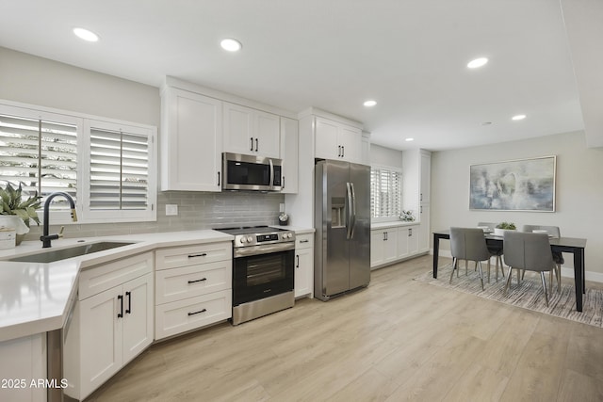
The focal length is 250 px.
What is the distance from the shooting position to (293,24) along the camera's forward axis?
178 cm

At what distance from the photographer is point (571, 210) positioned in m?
4.37

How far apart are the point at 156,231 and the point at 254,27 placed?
218 centimetres

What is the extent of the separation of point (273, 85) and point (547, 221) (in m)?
5.38

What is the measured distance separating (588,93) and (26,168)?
488 centimetres

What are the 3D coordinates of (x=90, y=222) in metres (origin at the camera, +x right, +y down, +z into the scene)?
(-1.97, 0.20, 2.37)

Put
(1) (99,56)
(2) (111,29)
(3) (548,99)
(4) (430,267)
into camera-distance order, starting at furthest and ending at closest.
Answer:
(4) (430,267), (3) (548,99), (1) (99,56), (2) (111,29)

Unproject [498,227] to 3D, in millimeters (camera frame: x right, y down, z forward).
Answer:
(3043, 407, 3904)

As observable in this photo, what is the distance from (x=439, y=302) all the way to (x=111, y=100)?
4357 mm

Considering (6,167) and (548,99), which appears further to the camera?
(548,99)

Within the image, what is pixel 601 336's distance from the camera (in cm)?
239

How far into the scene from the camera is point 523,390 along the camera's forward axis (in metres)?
1.73

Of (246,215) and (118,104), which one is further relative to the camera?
(246,215)

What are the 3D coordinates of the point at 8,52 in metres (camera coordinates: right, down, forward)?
(-2.42, -1.23, 2.10)

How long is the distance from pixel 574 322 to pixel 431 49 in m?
3.18

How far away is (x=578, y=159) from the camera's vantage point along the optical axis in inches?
170

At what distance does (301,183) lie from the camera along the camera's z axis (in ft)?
11.4

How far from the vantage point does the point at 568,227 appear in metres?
4.41

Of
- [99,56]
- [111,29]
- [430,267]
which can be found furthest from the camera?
[430,267]

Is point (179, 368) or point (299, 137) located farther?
point (299, 137)

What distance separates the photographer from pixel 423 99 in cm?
306

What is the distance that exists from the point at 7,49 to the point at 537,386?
4816 mm

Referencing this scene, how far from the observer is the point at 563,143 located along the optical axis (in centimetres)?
444
